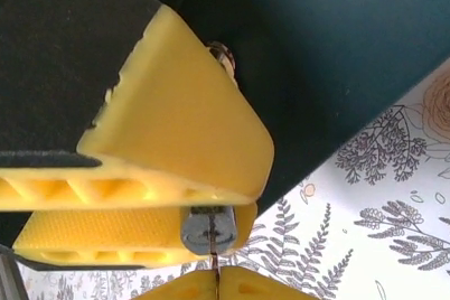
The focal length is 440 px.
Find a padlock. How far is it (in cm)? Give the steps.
Pixel: (208, 227)
Edge pixels: (180, 230), (236, 230)
Span in pixels = 236 − 180 = 56 px
Real span ≈ 1.3 cm
Depth = focal length × real span / span in pixels = 440 × 1.3 / 56 = 10.2 cm
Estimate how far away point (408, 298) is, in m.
0.185
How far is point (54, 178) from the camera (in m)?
0.076
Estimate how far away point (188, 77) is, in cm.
8.3
